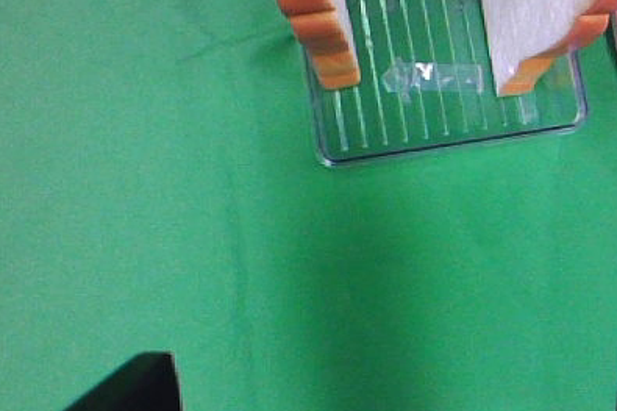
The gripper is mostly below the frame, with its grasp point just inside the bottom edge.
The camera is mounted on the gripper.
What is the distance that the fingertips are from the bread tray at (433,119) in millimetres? 304
